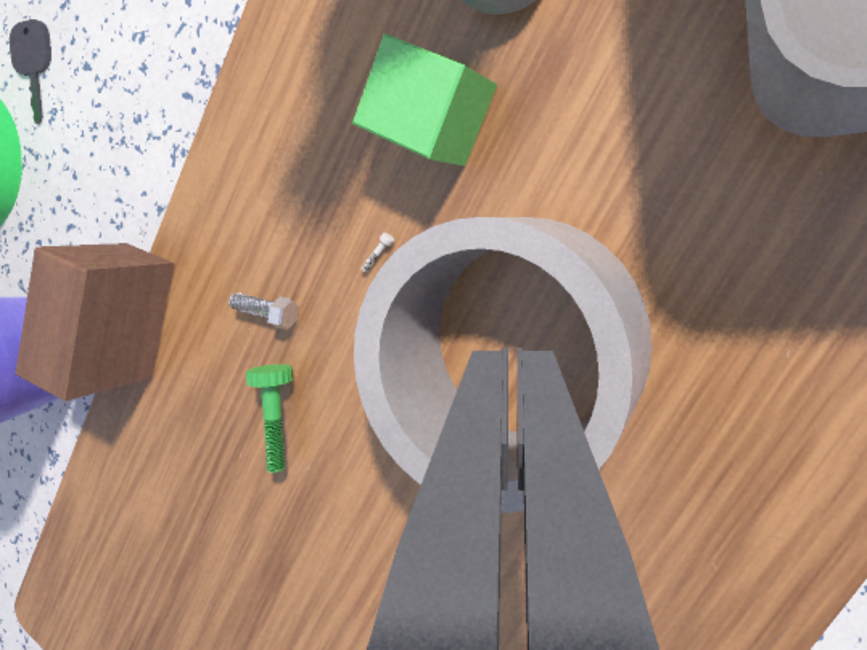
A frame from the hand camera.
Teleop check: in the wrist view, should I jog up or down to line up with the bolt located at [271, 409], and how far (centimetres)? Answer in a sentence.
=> In the wrist camera image, the vertical offset of the bolt located at [271, 409] from the gripper's pointing line is 8.1 centimeters down.
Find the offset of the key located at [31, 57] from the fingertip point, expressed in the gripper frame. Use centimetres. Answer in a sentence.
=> In the tool frame, the key located at [31, 57] is offset from the fingertips by 25.0 centimeters to the left, 4.4 centimeters up and 19.8 centimeters forward.
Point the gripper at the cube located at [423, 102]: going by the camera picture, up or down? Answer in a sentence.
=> Per the wrist feed, pointing the jaws at the cube located at [423, 102] needs a move up.
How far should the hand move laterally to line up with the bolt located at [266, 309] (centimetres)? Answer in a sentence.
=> The side offset from the fingertips to the bolt located at [266, 309] works out to 10.8 centimeters to the left.
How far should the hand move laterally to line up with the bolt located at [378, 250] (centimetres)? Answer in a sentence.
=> The sideways correction needed to align the end effector with the bolt located at [378, 250] is 5.5 centimeters to the left.
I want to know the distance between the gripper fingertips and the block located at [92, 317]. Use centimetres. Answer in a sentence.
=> Measured from the fingertips, the block located at [92, 317] is 20.6 centimeters away.
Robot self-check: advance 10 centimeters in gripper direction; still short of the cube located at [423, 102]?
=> no
